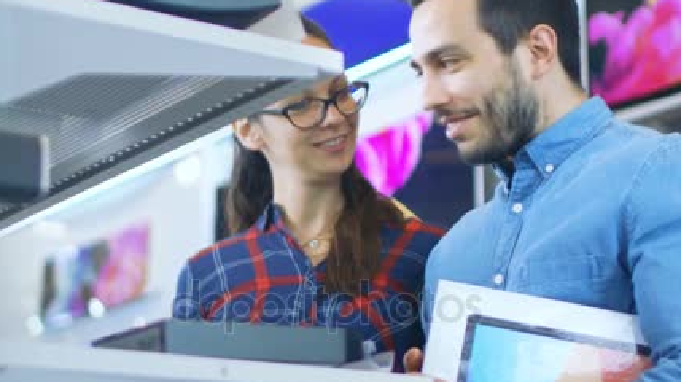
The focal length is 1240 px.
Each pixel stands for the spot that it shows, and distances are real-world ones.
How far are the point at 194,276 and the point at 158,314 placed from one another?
291 cm

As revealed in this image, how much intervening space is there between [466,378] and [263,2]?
43cm

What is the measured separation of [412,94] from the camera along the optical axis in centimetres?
323

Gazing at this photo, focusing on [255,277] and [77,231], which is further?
[77,231]

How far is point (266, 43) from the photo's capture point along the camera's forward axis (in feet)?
3.73

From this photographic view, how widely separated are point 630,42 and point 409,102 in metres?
0.93

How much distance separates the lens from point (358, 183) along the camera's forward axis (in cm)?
217

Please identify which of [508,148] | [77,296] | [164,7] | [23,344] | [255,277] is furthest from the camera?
[77,296]

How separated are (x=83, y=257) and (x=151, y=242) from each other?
2.81ft

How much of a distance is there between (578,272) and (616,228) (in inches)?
2.6

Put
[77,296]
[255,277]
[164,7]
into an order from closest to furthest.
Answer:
[164,7], [255,277], [77,296]

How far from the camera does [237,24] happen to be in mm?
1185

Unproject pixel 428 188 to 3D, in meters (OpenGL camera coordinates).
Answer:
(0.22, 0.01, -3.10)

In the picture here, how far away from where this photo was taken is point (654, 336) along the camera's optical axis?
4.25ft

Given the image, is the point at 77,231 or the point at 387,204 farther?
the point at 77,231

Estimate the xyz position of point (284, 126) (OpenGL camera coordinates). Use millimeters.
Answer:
(-100, 114, -2184)

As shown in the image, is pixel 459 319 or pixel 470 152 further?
pixel 470 152

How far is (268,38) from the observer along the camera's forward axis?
114cm

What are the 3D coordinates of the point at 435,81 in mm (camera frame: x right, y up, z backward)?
(138, 159, -1804)

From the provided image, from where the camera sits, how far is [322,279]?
1.98 meters

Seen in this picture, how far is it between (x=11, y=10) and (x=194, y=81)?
1.30ft

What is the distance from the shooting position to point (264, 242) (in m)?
2.10

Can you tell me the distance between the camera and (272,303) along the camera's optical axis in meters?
1.97
